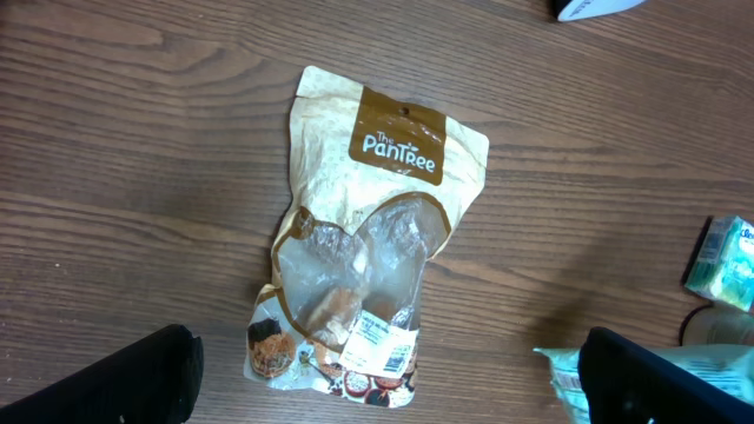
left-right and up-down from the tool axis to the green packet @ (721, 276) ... 31 centimetres right, then 13 centimetres down
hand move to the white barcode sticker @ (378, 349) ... 0 centimetres right, then 13 centimetres down, then 13 centimetres forward
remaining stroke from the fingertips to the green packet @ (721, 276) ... 21 centimetres
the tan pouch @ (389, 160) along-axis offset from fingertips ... 18 centimetres
